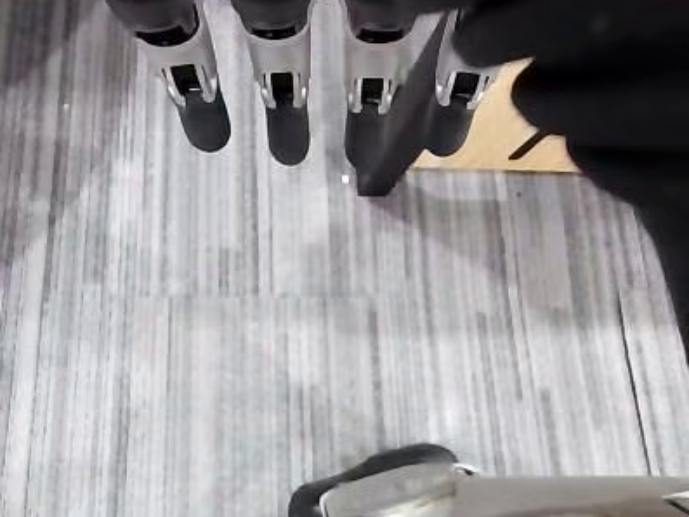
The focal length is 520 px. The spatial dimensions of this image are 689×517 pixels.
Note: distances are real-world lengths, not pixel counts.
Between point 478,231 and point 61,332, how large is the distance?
50.3 cm

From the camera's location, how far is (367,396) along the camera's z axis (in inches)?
23.51

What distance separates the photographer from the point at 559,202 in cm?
72.4

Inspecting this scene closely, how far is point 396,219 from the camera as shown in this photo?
2.179 ft

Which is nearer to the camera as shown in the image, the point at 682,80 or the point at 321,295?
the point at 682,80

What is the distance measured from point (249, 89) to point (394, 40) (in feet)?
1.881

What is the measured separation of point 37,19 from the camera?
0.646 metres

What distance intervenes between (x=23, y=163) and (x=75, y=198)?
6.9 cm

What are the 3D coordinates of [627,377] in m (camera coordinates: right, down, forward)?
(0.362, 0.153, 0.669)

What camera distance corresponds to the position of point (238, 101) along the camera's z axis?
0.669 meters

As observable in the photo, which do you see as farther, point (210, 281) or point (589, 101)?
point (210, 281)

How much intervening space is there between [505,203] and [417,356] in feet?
0.795

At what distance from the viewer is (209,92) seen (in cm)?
15.3

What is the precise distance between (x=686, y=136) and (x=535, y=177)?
0.695 m

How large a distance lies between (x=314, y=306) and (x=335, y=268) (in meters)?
0.054

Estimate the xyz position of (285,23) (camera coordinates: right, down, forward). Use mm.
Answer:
(-14, -57, 132)

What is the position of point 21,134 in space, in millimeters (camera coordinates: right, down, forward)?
(-366, -140, 605)

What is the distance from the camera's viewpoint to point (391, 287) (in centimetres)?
63.9

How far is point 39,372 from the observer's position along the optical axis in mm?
541

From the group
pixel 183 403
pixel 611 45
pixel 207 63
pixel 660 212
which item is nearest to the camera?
pixel 611 45

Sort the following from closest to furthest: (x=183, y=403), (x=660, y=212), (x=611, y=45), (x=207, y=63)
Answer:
(x=611, y=45), (x=660, y=212), (x=207, y=63), (x=183, y=403)

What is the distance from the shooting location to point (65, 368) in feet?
1.793

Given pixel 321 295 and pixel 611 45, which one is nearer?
pixel 611 45
